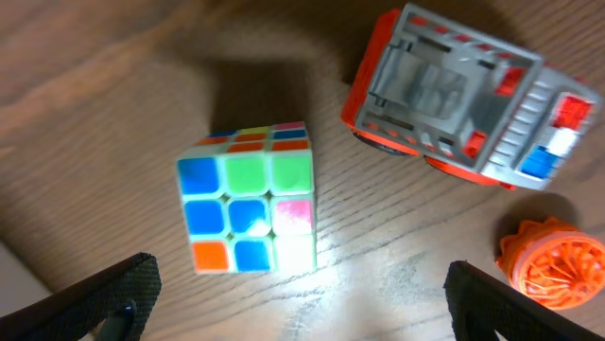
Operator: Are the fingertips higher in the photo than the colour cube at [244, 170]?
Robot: No.
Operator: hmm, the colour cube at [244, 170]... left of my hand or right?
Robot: That's left.
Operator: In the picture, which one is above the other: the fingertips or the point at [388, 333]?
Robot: In the picture, the fingertips are above the point at [388, 333].
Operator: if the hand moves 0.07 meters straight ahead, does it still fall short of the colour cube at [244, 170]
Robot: no
